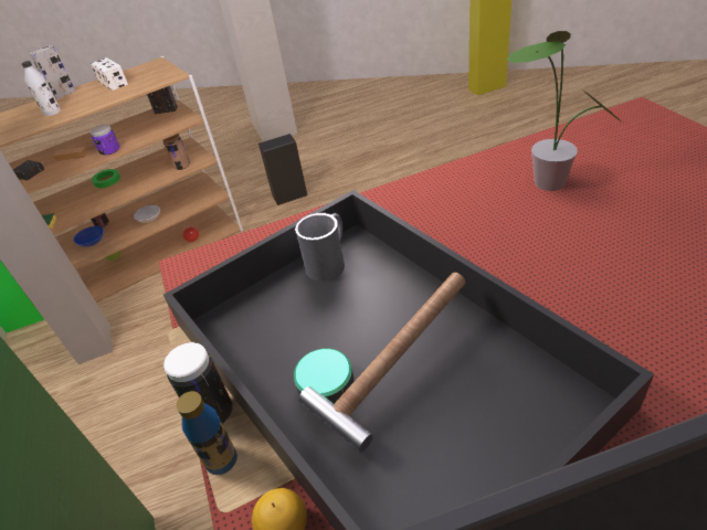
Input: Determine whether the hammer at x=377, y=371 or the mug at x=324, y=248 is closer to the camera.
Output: the hammer
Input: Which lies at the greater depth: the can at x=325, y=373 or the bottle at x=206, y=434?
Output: the can
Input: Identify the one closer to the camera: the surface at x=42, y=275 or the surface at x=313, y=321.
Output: the surface at x=313, y=321
